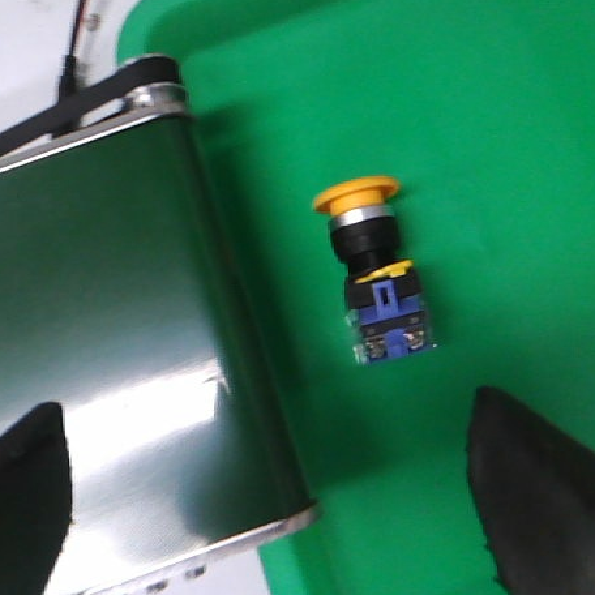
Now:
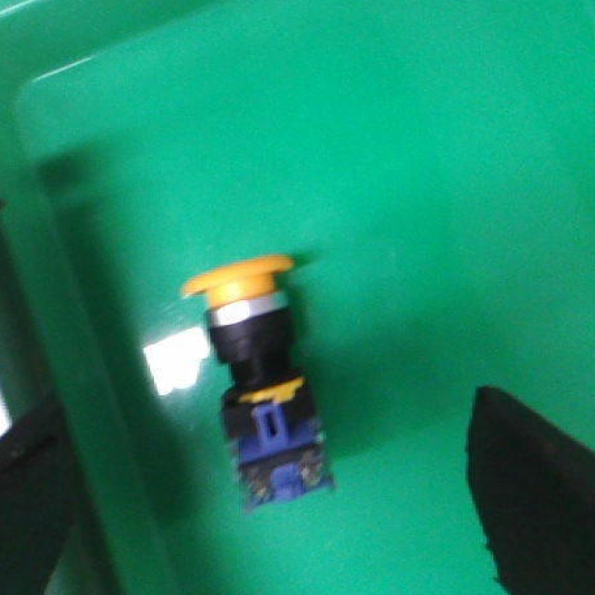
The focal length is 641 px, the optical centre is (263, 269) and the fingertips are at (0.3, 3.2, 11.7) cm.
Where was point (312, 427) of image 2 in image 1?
[416, 302]
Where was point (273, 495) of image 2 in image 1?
[386, 353]
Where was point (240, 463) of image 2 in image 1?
[360, 327]
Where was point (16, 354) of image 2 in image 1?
[208, 228]
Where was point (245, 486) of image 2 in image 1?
[364, 345]
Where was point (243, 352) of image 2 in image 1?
[362, 246]
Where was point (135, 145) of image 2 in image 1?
[270, 105]
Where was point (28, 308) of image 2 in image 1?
[211, 199]
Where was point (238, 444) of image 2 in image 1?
[357, 313]
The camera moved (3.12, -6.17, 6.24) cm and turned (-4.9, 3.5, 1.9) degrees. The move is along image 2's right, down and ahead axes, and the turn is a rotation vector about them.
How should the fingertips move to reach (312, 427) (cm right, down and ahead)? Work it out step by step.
Same point in image 1: (416, 302)
Lens distortion: small
Without the rotation = (416, 302) rotated by (4.9, -3.5, -1.9) degrees = (375, 243)
Parallax in y = 243 − 427 = -184 px
Pixels from centre = 243 − 269 = -26 px
Depth = (focal length × move down − pixels from centre × move ahead) / parallax = (641 × (-6.17) − (-26) × 6.24) / (-184) = (-3954.97 − (-162.24)) / (-184) = -3792.73 / (-184) = 20.6 cm
Right of the camera = (x − centre x) × depth / focal length = (312 − 263) × 20.6 / 641 = 1.6 cm
Down from the camera = (y − centre y) × depth / focal length = (427 − 269) × 20.6 / 641 = 5.1 cm
From the fingertips = (right, down, depth) − fingertips = (1.6, 5.1, 20.6) − (0.3, 3.2, 11.7) = (1.3, 1.9, 8.9) cm
Is that point where the fingertips would close? no
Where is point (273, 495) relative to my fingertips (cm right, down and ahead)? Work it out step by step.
Same point in image 1: (386, 353)
Lens distortion: small
Without the rotation = (386, 353) rotated by (4.9, -3.5, -1.9) degrees = (347, 294)
Parallax in y = 294 − 495 = -201 px
Pixels from centre = 294 − 269 = 25 px
Depth = (focal length × move down − pixels from centre × move ahead) / parallax = (641 × (-6.17) − 25 × 6.24) / (-201) = (-3954.97 − 156) / (-201) = -4110.97 / (-201) = 20.5 cm
Right of the camera = (x − centre x) × depth / focal length = (273 − 263) × 20.5 / 641 = 0.3 cm
Down from the camera = (y − centre y) × depth / focal length = (495 − 269) × 20.5 / 641 = 7.2 cm
From the fingertips = (right, down, depth) − fingertips = (0.3, 7.2, 20.5) − (0.3, 3.2, 11.7) = (0.0, 4.0, 8.8) cm
Is that point where the fingertips would close? no
